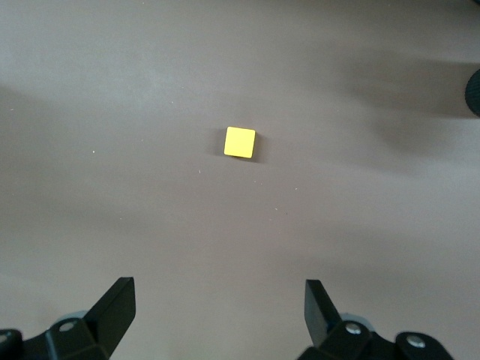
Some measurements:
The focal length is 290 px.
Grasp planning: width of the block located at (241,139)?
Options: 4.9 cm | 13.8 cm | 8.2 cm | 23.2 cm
4.9 cm
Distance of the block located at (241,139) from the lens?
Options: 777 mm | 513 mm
513 mm
